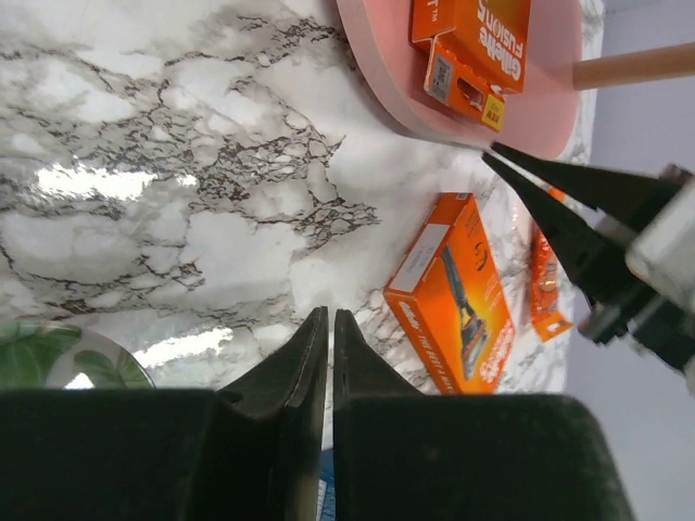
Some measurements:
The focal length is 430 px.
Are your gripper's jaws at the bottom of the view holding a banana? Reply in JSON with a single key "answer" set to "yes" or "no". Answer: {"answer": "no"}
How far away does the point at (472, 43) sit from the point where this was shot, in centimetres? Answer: 21.5 cm.
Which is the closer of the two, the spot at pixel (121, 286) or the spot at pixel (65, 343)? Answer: I'd say the spot at pixel (65, 343).
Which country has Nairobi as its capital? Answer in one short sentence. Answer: Nairobi is the capital of Kenya.
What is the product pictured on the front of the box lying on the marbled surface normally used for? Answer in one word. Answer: Shaving
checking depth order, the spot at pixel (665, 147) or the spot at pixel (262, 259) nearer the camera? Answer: The spot at pixel (262, 259) is closer.
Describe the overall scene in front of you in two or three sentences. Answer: A white surface with dark marble-like veins holds several packaged items, seen past the dark jaws at the bottom of the view. A pink container or tray with a wooden rod beside it sits at the top, and a green leaf-patterned object is at the left. Another dark gripper-like tool reaches in from the right.
